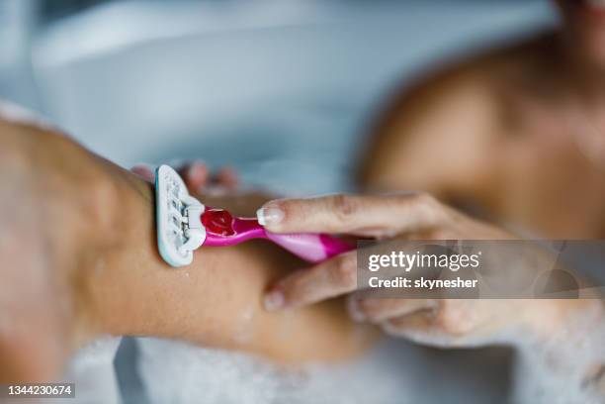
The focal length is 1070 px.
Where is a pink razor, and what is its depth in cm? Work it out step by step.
Position in the image: (220, 227)
Endpoints: (157, 213), (353, 249)
Size in the image = √((353 - 157)² + (249 - 213)²) = 199 px
Real size ≈ 8.5 cm
Depth = focal length · real size / size in the image = 1070 · 8.5 / 199 = 45.7 cm
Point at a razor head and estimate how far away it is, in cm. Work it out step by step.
Position in the image: (176, 218)
Endpoints: (167, 165), (184, 264)
Size in the image = √((184 - 167)² + (264 - 165)²) = 100 px
Real size ≈ 4.2 cm
Depth = focal length · real size / size in the image = 1070 · 4.2 / 100 = 44.9 cm
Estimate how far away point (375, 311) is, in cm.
51.0
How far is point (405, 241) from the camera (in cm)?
49.8
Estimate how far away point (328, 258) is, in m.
0.492
